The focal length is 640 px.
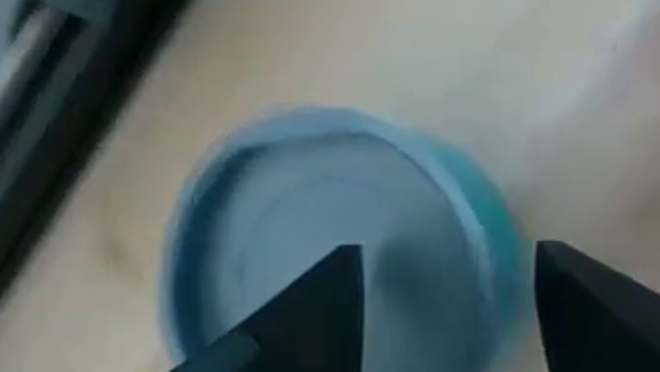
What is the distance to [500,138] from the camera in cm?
12.7

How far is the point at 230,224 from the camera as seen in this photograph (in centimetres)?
13.6

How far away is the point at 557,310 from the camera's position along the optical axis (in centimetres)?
9.2

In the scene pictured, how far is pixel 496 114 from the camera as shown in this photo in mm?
127

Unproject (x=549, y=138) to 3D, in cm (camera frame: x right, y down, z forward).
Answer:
(4.4, -1.0, 12.2)

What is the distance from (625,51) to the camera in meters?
0.12

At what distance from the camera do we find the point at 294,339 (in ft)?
0.24

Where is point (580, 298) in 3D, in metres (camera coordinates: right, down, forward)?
(0.034, 0.015, 0.083)

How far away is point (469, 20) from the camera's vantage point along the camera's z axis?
0.13m

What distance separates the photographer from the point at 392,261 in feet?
0.39
